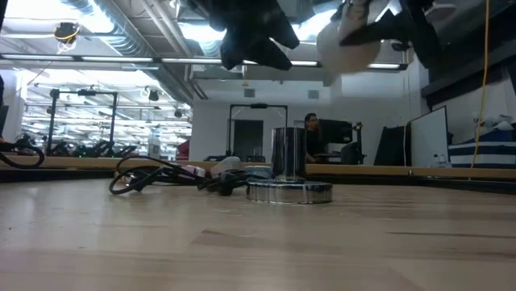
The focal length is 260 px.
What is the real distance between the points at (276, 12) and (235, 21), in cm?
7.4
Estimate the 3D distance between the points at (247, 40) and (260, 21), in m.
0.062
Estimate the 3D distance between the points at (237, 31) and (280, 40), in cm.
8.0
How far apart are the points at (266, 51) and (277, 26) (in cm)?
5.0
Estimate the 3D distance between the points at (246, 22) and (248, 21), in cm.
0.4
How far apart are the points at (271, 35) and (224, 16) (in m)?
0.084
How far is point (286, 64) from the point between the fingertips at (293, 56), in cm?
1.8
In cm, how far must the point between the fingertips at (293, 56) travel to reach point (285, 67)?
1.9
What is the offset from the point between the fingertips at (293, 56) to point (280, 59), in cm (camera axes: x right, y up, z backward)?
-1.2, 0.3, -1.8
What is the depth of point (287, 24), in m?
0.266
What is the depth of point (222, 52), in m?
0.345
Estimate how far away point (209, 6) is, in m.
0.289
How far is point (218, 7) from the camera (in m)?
0.287
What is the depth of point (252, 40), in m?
0.318
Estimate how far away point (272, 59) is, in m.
0.307
